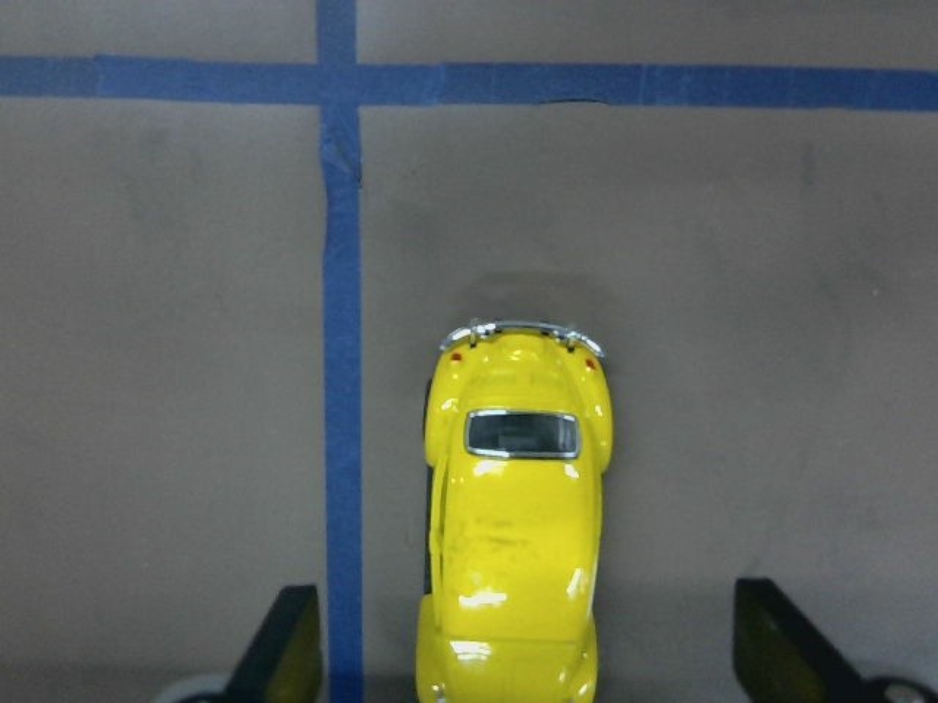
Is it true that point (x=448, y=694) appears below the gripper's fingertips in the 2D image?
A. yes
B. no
A
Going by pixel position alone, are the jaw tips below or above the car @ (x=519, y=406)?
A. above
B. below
B
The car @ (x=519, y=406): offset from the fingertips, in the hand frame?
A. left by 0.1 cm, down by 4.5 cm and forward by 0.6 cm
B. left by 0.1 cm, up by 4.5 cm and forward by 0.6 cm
B
